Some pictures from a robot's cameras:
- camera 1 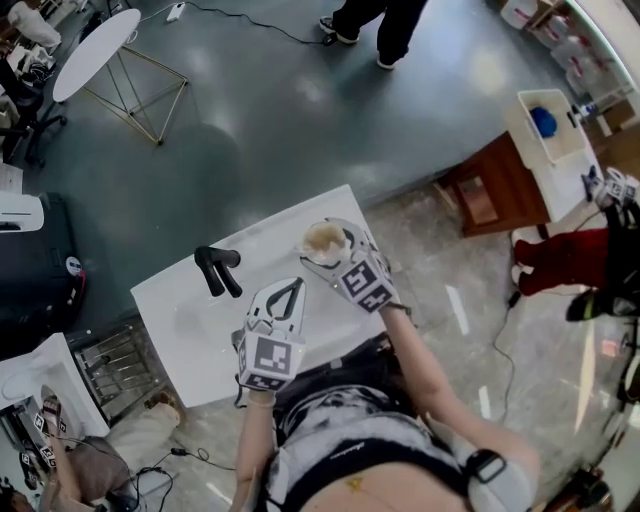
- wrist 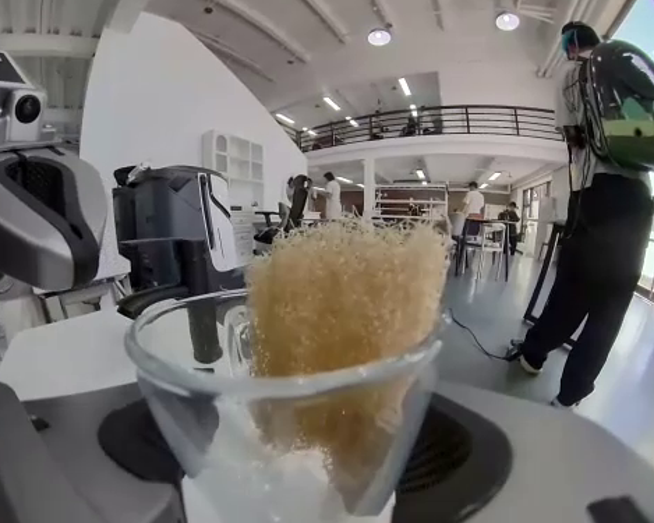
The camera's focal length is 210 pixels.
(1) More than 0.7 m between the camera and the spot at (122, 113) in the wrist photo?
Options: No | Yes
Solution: Yes
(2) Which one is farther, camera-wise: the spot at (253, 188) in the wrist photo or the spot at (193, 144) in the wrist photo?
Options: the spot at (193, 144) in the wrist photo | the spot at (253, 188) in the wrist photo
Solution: the spot at (253, 188) in the wrist photo
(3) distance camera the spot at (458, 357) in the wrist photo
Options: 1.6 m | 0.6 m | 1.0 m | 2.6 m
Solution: 1.0 m
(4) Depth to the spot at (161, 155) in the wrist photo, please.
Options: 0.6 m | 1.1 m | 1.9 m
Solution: 1.9 m
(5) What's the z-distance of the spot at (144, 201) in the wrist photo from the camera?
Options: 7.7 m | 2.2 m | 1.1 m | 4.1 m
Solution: 1.1 m
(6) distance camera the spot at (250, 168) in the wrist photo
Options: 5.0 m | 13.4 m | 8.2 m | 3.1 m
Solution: 3.1 m
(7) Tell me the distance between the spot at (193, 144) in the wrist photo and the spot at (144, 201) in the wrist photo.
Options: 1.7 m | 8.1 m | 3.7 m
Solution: 1.7 m
